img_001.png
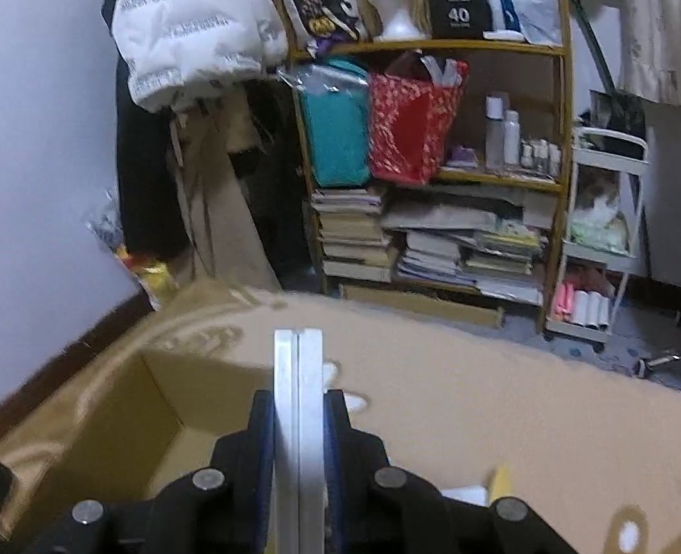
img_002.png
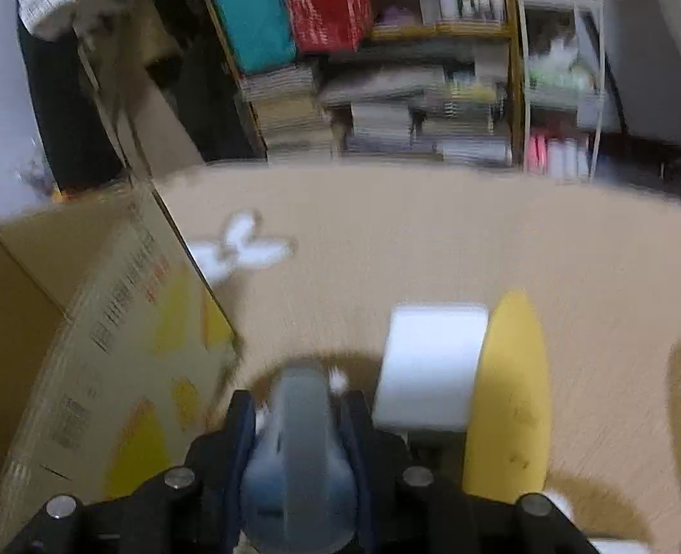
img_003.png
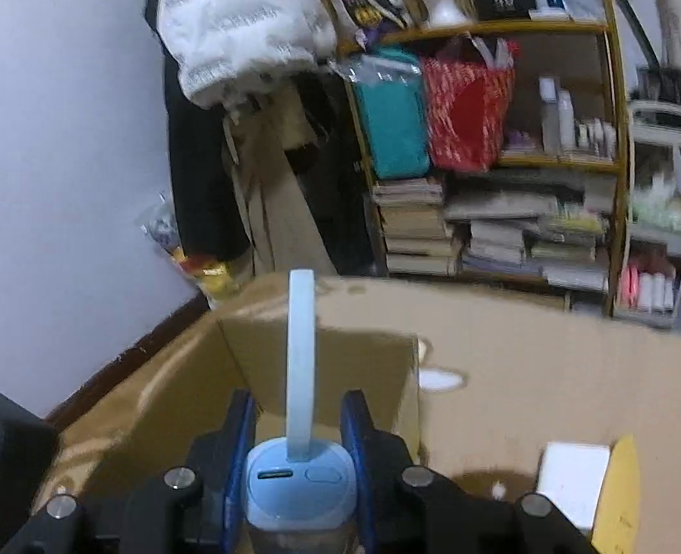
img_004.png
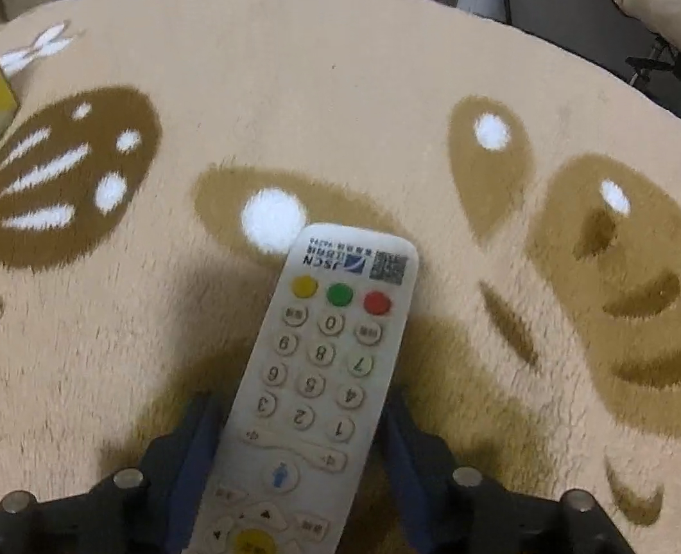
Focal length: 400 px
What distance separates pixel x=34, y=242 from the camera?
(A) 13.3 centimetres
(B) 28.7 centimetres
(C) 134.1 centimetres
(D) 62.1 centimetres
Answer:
A
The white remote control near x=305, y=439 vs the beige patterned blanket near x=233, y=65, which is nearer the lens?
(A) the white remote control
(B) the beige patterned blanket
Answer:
A
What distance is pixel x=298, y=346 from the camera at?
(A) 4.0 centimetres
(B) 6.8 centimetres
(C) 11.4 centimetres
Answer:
C
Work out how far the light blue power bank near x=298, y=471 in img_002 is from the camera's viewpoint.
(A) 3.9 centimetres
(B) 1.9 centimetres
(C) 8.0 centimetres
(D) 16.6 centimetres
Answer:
C
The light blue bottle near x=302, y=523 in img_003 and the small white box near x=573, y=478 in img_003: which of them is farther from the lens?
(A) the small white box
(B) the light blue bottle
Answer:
A
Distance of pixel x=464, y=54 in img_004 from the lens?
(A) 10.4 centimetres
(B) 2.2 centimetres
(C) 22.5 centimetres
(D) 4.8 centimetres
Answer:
C
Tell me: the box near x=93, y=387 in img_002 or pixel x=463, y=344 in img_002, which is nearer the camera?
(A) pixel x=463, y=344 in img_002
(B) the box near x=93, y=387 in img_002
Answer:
B
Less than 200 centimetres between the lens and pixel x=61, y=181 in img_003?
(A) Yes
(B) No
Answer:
A
